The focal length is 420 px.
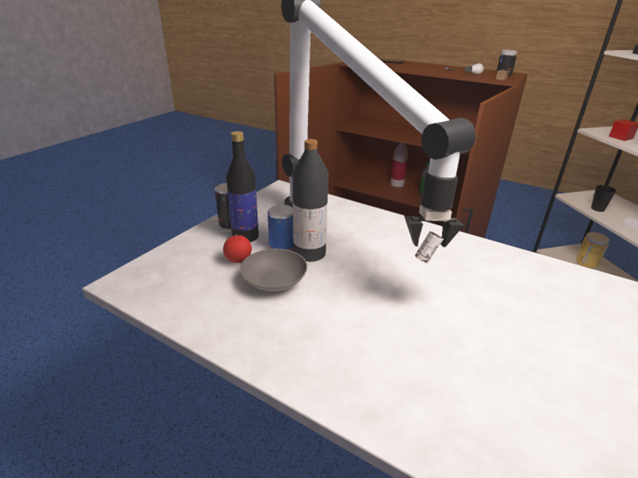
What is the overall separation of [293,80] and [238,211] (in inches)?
14.89

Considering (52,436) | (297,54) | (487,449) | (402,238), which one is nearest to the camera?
(487,449)

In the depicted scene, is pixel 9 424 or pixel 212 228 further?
pixel 9 424

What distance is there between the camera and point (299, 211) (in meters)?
1.045

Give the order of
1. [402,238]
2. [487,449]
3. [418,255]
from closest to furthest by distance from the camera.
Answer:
[487,449]
[418,255]
[402,238]

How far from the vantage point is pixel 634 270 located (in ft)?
7.483

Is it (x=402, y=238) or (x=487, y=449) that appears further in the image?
(x=402, y=238)

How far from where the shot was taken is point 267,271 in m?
1.067

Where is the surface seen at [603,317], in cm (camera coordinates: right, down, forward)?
(63.6, 17.6, 95.0)

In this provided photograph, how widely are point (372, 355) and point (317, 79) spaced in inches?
59.41

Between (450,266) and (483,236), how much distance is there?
1273mm

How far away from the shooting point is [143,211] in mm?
2742

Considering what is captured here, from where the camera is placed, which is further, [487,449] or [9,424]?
[9,424]

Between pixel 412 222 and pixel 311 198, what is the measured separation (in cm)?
27.1

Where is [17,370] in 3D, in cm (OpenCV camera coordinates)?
(-115.5, 50.5, 162.4)

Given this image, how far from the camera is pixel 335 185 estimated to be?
2375 millimetres

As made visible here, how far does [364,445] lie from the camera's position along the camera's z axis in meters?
0.676

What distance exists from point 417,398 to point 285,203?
0.755m

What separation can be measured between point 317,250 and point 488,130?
88.4 centimetres

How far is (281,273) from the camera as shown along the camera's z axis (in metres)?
1.060

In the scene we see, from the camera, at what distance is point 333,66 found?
203.7 centimetres

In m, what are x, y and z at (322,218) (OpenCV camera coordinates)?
(0.009, -0.051, 1.062)

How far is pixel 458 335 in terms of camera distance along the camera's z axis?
2.924ft
